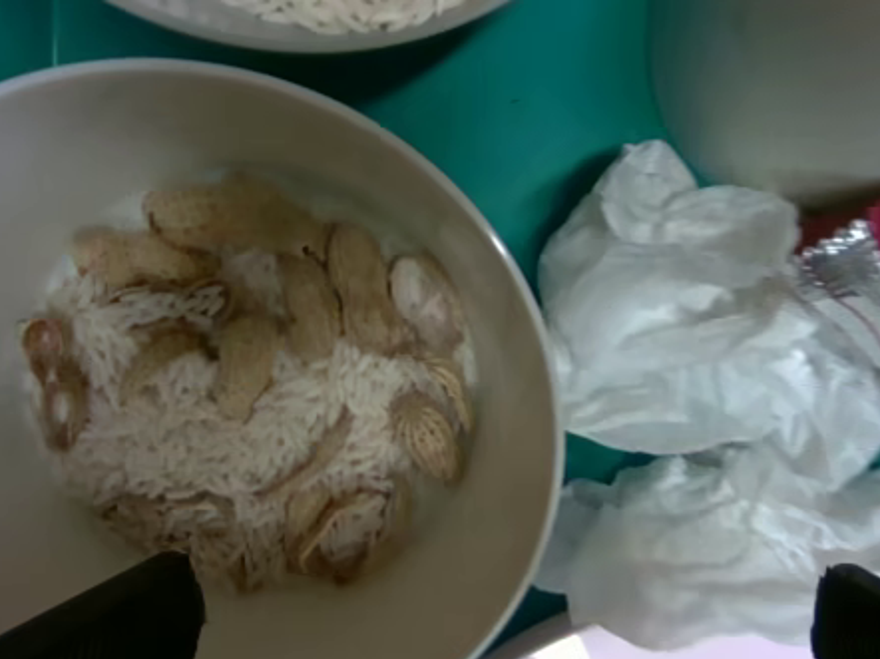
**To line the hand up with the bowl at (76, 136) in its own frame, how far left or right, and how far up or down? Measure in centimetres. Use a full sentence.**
It's 7.0 cm left and 5.9 cm up in the gripper's frame.

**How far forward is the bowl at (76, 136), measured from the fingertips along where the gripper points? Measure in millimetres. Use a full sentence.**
In the pointing direction, the distance still to close between the jaws and the bowl at (76, 136) is 39 mm.

